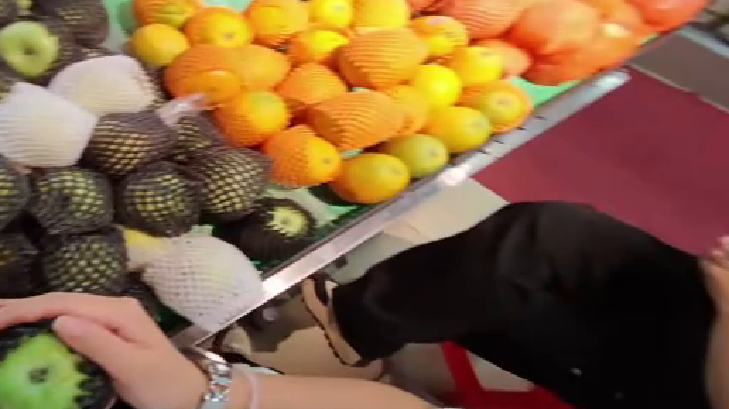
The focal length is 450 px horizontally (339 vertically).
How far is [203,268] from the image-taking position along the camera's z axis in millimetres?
414

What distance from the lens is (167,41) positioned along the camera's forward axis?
50.2 centimetres

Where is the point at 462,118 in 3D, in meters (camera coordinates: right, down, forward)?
(0.110, -0.143, 0.617)

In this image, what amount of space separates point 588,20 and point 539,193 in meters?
1.218

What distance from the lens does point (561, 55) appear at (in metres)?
0.784

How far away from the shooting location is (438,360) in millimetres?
1511

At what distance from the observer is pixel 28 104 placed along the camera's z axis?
320 mm

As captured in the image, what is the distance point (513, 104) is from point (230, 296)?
0.496 m

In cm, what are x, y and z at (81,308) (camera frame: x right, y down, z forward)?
(-15.0, 7.8, 21.5)

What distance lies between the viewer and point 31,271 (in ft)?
0.996

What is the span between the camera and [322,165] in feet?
1.726

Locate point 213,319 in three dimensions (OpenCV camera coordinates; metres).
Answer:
(-0.141, 0.147, 0.416)

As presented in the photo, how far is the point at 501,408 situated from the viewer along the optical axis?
4.716 ft

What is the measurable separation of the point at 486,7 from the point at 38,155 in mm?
682

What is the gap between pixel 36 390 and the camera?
191 mm

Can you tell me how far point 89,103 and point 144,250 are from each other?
0.677 feet
